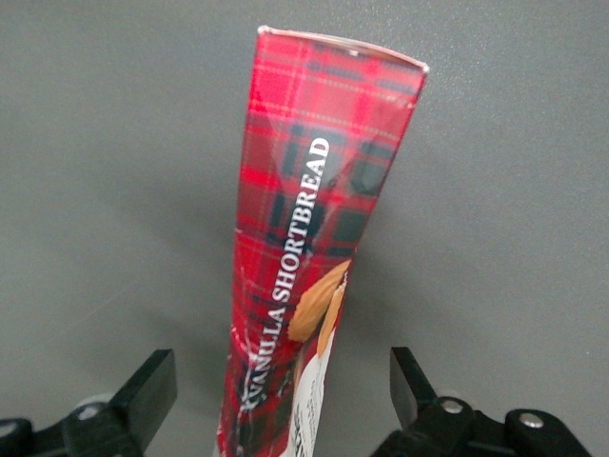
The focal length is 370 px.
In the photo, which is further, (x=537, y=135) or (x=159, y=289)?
(x=159, y=289)

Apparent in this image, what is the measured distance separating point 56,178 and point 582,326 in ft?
1.020

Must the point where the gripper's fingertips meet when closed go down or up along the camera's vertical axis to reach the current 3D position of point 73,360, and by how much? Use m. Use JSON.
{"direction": "down", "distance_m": 0.031}

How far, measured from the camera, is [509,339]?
211mm

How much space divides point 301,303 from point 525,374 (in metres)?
0.183

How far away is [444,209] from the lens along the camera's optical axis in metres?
0.197

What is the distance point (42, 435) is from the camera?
0.102 metres

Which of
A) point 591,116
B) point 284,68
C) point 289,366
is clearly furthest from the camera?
point 591,116

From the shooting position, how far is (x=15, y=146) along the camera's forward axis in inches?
8.25

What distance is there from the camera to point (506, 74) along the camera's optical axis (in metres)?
0.179

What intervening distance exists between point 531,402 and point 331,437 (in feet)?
0.406

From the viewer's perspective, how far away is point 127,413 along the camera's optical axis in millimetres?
112

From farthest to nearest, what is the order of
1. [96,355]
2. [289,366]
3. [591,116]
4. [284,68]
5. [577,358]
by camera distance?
[96,355]
[577,358]
[591,116]
[289,366]
[284,68]

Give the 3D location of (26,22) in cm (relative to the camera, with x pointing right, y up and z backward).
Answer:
(-14.7, 11.1, -19.4)

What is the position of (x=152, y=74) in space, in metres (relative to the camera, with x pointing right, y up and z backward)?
(-0.082, 0.084, -0.194)

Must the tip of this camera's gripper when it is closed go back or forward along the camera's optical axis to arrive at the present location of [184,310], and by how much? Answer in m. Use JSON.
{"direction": "forward", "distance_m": 0.061}

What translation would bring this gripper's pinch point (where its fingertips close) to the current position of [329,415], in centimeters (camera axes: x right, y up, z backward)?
(2.6, -6.3, -7.0)

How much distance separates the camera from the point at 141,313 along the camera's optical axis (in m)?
0.228

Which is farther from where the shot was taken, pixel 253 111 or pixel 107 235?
pixel 107 235

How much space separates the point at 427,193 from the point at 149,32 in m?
0.167

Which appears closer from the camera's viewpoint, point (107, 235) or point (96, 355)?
point (107, 235)

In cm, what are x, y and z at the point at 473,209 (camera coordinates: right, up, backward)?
(8.8, 1.3, -19.6)

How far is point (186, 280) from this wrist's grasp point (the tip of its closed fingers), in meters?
0.085

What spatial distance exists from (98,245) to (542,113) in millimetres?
253

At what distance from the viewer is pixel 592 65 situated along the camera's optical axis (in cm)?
17.5

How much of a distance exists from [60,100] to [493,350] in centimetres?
28.2

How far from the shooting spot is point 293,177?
90mm
